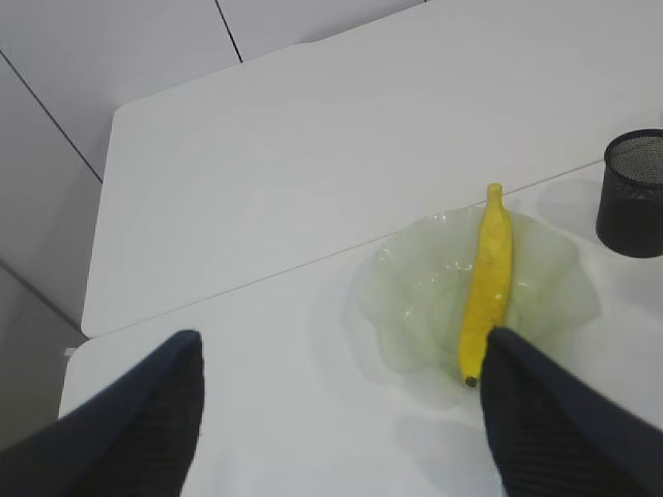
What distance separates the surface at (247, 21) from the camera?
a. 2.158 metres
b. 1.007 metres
b. 1.007 metres
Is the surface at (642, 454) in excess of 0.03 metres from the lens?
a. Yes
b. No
a. Yes
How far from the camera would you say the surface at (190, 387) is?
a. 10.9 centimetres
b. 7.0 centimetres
a. 10.9 centimetres
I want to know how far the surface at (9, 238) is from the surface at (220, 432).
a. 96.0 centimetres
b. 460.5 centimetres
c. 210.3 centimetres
a. 96.0 centimetres
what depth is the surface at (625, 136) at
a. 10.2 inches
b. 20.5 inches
b. 20.5 inches
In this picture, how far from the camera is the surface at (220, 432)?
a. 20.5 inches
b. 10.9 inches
a. 20.5 inches
